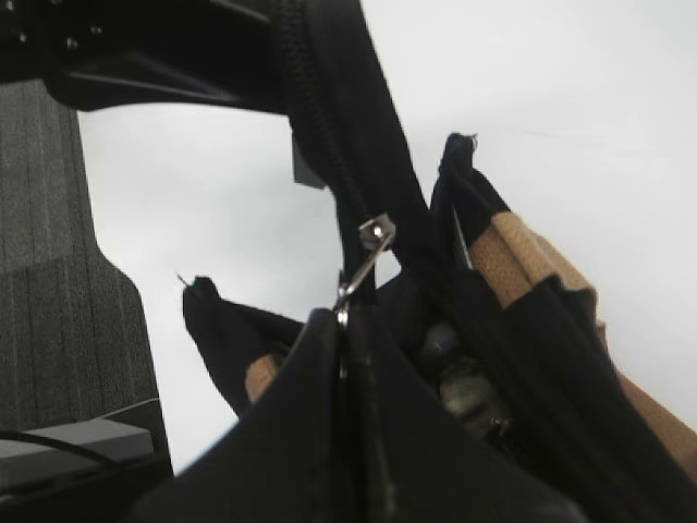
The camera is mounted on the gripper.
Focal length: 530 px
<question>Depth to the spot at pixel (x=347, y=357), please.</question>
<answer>Looks like 10.7 centimeters.</answer>
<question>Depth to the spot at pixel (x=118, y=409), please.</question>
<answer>Looks like 118.2 centimeters.</answer>
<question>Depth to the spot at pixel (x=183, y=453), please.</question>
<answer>Looks like 32.0 centimeters.</answer>
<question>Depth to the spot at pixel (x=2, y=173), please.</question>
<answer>Looks like 156.9 centimeters.</answer>
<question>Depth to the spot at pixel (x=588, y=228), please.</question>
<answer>Looks like 36.5 centimeters.</answer>
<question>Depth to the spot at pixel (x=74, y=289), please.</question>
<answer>Looks like 134.6 centimeters.</answer>
